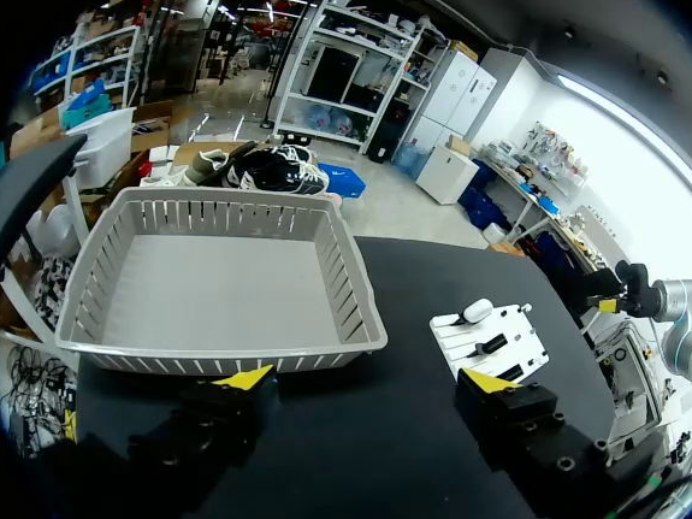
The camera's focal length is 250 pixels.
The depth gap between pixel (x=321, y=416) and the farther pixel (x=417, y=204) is 2.36 m.
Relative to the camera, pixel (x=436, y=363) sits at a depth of 0.32 m.
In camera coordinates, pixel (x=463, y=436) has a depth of 0.24 m.
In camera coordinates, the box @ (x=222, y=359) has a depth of 0.17 m.
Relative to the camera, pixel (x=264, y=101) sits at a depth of 3.43 m.
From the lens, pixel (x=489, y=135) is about 2.99 m away.
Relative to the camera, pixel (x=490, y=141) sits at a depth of 3.07 m.
